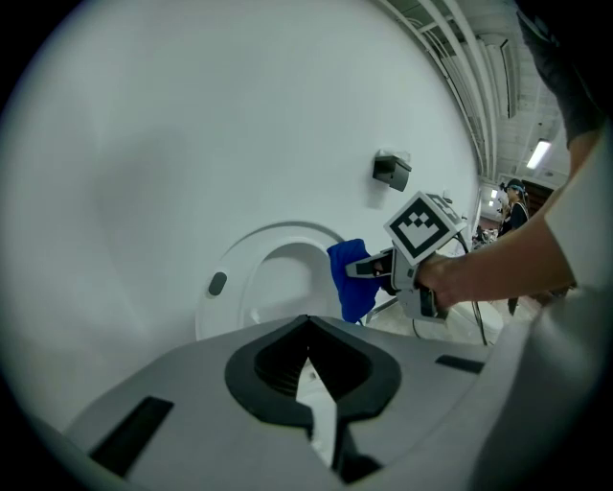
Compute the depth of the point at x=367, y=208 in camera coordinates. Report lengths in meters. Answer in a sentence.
Along the camera's viewing axis, the point at x=367, y=208 is 0.652 meters out.
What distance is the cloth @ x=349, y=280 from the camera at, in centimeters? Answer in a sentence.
The cloth @ x=349, y=280 appears at a camera distance of 26.8 centimeters.
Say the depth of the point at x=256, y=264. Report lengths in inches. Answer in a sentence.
The point at x=256, y=264 is at a depth of 8.4 inches.
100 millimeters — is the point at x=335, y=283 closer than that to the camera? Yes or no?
no
